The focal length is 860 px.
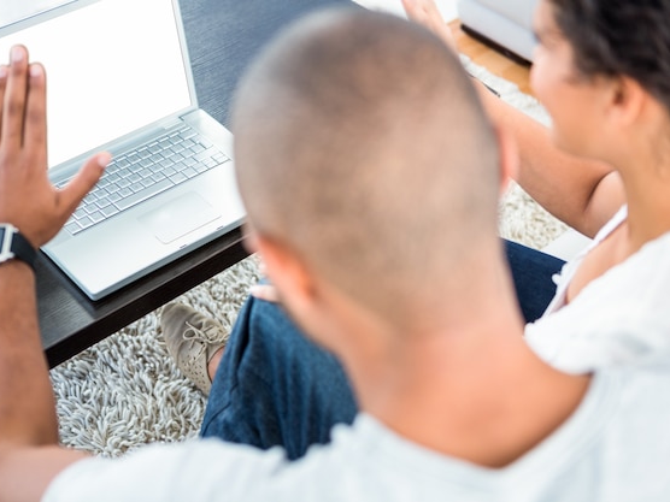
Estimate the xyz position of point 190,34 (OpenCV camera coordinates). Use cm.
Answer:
(-27, -41, 162)

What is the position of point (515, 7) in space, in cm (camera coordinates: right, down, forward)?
(50, -67, 236)

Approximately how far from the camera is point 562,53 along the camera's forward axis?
2.79 ft

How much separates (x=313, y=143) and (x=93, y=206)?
0.80 meters

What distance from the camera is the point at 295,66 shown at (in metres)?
0.63

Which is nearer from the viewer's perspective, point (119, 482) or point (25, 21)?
point (119, 482)

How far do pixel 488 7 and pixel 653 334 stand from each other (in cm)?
188

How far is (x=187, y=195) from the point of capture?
4.38 feet

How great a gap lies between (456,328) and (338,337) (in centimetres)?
10

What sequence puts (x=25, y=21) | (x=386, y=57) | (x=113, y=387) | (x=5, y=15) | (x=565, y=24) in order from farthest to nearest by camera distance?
(x=5, y=15), (x=113, y=387), (x=25, y=21), (x=565, y=24), (x=386, y=57)

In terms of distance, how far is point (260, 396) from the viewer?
1.12m

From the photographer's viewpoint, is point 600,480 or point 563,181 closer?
point 600,480

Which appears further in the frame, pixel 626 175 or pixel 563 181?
pixel 563 181

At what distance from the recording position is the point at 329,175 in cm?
60

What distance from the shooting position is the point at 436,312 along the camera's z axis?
63cm

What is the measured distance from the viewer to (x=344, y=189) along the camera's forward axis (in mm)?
597

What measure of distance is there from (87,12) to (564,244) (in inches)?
32.2

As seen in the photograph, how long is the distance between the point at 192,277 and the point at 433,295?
683 mm

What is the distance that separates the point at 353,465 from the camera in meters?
0.64

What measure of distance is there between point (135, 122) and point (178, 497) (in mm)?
864

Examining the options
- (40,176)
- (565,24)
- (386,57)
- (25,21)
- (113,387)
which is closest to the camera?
(386,57)

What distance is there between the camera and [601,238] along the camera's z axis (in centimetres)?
108

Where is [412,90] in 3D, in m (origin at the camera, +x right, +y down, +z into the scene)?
(0.06, -0.11, 0.61)
